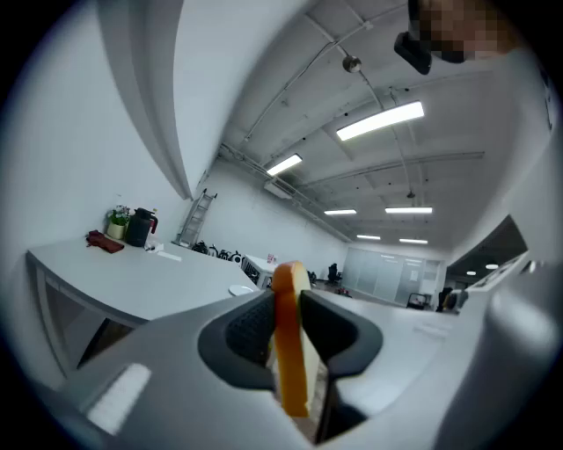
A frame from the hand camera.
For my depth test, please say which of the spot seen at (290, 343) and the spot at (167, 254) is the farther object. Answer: spot at (167, 254)
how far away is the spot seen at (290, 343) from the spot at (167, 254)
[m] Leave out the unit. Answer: 0.96
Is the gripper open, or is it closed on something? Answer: The gripper is closed around an orange and pale object.
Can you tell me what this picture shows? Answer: A wide-angle view from a gripper holding an orange and pale object in a large white room, with a white table on the left holding a potted plant, a dark jug and a reddish cloth, and a ladder against the wall behind.
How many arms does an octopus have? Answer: An octopus has eight arms.
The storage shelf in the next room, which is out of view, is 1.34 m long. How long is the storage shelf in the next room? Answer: The storage shelf is 1.34 m long.
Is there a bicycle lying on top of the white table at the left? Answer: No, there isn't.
